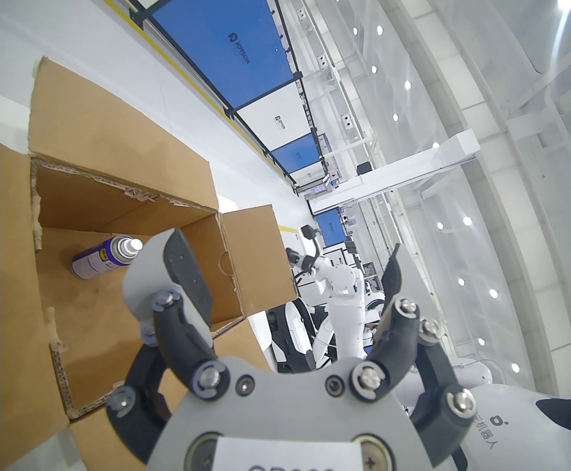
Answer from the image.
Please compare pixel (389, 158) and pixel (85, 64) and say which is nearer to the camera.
pixel (85, 64)

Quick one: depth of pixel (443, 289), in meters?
6.10m

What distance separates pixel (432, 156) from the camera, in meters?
4.81m

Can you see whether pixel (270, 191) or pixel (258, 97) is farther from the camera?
pixel (270, 191)

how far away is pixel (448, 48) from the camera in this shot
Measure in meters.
4.06m

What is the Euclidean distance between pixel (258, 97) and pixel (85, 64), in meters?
2.14m

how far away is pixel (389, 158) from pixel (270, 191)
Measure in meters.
4.21m

